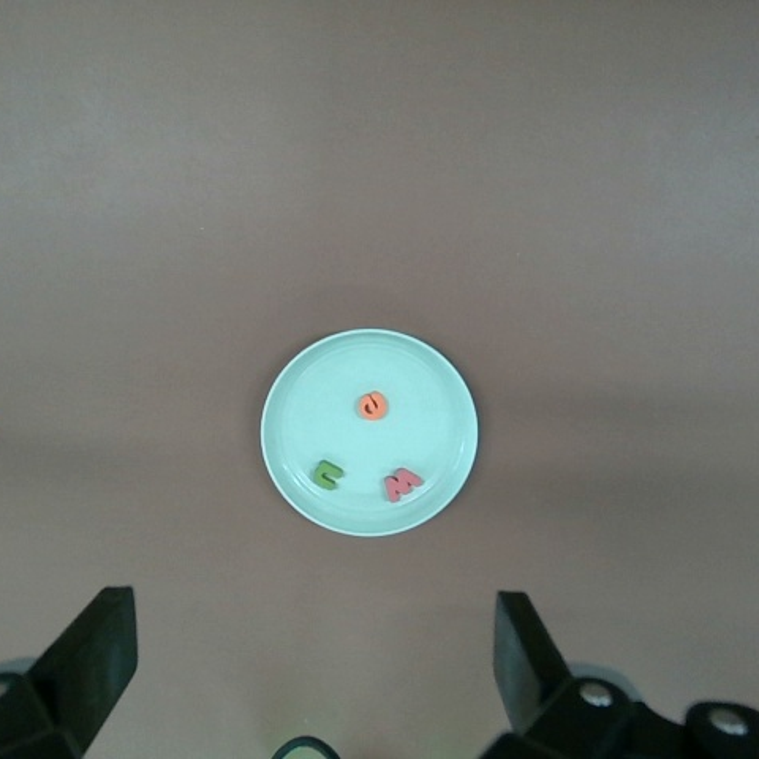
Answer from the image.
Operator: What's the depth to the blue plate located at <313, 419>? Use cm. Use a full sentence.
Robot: From where the picture was taken, the blue plate located at <313, 419> is about 58 centimeters away.
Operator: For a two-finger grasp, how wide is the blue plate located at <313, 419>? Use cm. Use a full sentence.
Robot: For the blue plate located at <313, 419>, the width is 20 centimeters.
